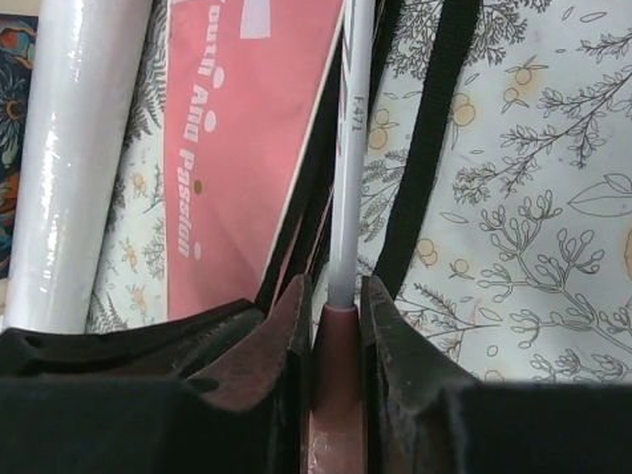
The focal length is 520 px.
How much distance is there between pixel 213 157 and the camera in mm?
298

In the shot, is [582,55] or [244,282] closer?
[582,55]

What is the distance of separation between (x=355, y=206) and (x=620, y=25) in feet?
0.464

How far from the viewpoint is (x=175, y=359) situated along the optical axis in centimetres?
23.6

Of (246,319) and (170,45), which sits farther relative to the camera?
(170,45)

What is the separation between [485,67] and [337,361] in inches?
6.14

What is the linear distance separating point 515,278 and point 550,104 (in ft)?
0.248

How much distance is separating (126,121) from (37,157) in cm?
6.8

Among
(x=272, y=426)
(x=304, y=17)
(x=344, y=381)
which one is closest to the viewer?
(x=272, y=426)

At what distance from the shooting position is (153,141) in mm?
386

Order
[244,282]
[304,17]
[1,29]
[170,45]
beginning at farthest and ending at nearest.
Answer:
1. [1,29]
2. [170,45]
3. [244,282]
4. [304,17]

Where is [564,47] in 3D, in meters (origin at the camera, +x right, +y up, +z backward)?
(0.099, 0.076, -0.200)

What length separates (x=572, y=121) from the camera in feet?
0.663

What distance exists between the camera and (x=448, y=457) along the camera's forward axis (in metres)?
0.038

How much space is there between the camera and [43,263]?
41.0 cm

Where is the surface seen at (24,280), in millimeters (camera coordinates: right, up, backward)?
(-230, -34, -420)

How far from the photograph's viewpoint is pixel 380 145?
0.858ft

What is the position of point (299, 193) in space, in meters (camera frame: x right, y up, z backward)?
(-0.008, 0.022, -0.260)

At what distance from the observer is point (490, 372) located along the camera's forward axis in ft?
0.790

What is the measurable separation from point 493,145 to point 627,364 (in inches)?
4.14

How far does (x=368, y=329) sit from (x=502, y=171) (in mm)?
146

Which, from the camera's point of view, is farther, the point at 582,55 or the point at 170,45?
the point at 170,45

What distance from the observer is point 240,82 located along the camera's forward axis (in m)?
0.281
